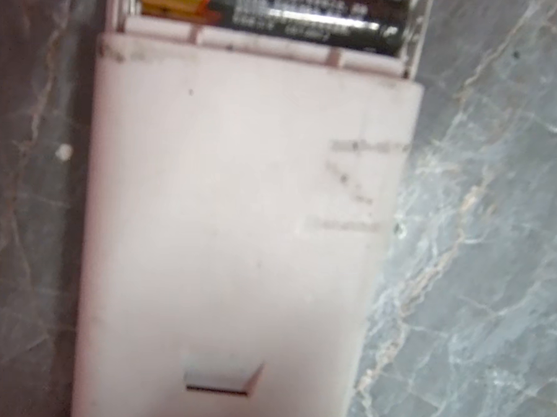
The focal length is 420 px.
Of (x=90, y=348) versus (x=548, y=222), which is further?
(x=548, y=222)

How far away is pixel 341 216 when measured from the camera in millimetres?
74

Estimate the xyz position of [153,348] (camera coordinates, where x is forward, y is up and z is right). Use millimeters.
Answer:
(71, -23, -22)

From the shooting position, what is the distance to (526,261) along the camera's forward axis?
103 mm

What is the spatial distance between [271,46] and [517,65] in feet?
0.174

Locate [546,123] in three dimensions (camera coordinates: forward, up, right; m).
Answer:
(0.098, 0.016, 0.053)

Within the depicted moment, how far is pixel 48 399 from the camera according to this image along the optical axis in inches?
3.30

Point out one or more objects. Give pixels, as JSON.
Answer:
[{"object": "white plastic remote control", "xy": [236, 242]}]

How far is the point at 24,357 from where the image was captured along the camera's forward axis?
0.081 metres

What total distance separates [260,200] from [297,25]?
0.027 m

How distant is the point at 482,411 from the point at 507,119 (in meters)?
0.063

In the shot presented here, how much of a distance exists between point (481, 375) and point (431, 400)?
1.2 cm

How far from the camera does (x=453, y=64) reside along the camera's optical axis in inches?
3.60

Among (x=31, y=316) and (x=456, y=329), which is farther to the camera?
(x=456, y=329)

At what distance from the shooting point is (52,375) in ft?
0.273

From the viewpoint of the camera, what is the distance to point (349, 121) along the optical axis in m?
0.071

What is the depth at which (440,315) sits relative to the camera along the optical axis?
0.332 ft
